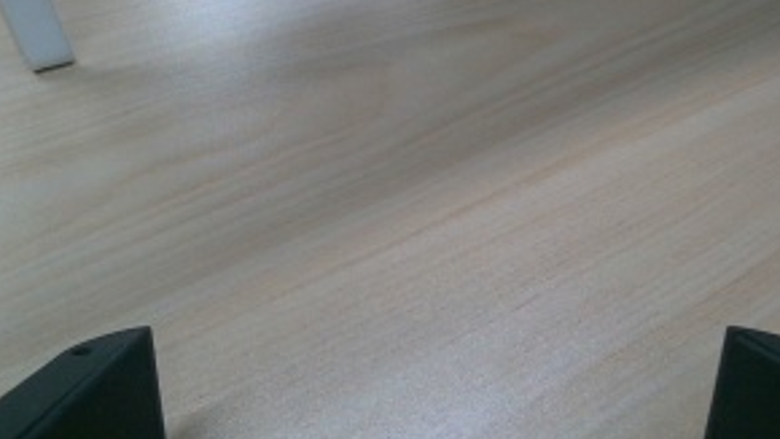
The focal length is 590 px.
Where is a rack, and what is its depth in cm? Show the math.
Location: (36, 28)
Edge pixels: (11, 33), (56, 15)
Size in the image = √((56 − 11)² + (33 − 15)²) = 48 px
Real size ≈ 1.7 cm
Distance from the camera = focal length × real size ÷ size in the image = 590 × 1.7 ÷ 48 = 20.9 cm
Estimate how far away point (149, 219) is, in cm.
17.2
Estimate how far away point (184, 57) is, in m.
0.23
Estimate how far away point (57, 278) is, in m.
0.16
